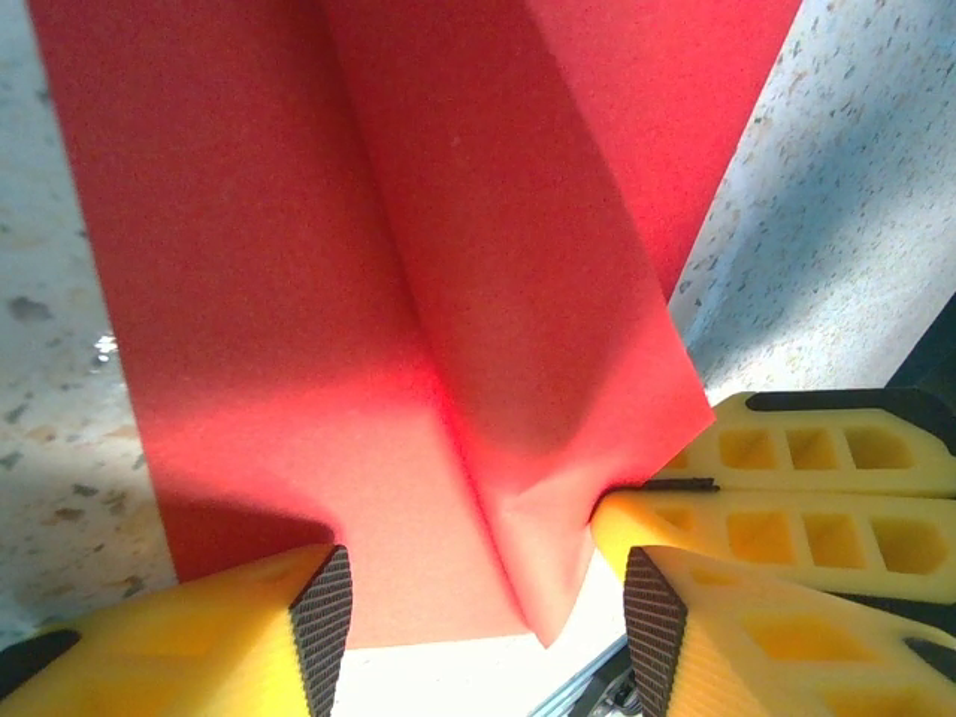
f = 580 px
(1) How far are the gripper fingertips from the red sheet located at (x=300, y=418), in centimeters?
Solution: About 4.1 centimeters from the red sheet located at (x=300, y=418).
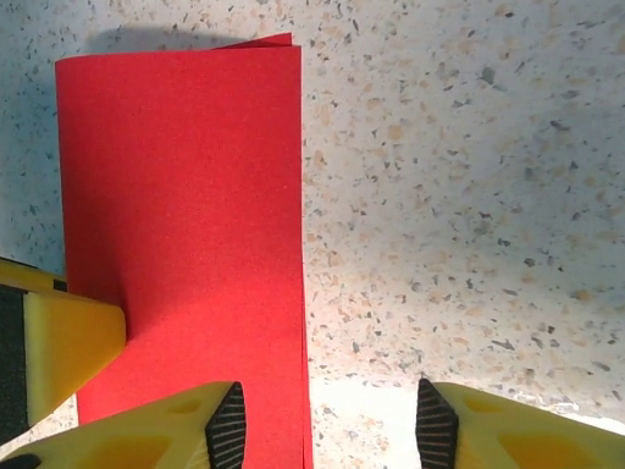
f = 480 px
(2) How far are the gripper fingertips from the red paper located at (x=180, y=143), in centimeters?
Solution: About 10.1 centimeters from the red paper located at (x=180, y=143).
